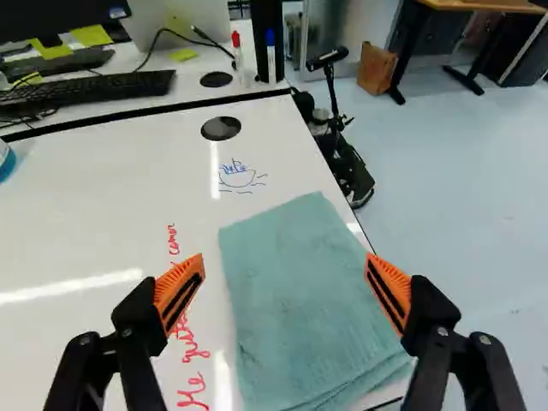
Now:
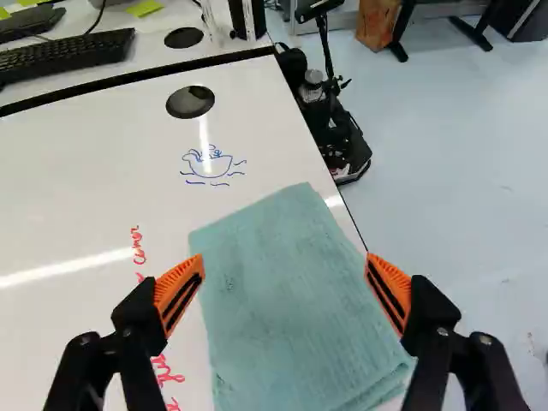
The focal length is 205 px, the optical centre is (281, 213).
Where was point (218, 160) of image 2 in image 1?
[244, 173]
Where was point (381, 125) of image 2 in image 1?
[382, 158]
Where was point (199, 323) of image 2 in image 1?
[225, 305]
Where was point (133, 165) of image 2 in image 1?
[171, 175]
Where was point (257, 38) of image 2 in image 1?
[277, 82]
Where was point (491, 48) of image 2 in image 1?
[482, 92]
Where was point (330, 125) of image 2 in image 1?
[335, 156]
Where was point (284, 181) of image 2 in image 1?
[300, 191]
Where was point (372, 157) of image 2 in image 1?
[374, 186]
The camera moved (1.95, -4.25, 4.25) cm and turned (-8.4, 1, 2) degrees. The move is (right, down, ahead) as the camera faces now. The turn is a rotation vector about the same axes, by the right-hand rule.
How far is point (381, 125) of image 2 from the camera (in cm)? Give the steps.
Match in image 1: (382, 158)
Lens distortion: small
Without the rotation = (382, 158) rotated by (8.4, -1, -2) degrees = (380, 121)
Parallax in y = 121 - 125 = -4 px, too small to triangulate
Depth by eye ≈ 137.8 cm
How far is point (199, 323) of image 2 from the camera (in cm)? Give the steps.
Match in image 1: (225, 305)
Lens distortion: small
Without the rotation = (225, 305) rotated by (8.4, -1, -2) degrees = (227, 273)
Parallax in y = 273 - 323 = -50 px
Pixels from centre = 273 - 213 = 60 px
Depth = (focal length · move down - pixels from centre · move ahead) / parallax = (205 · (-4.25) - 60 · 4.25) / (-50) = (-871.25 - 255) / (-50) = -1126.25 / (-50) = 22.5 cm
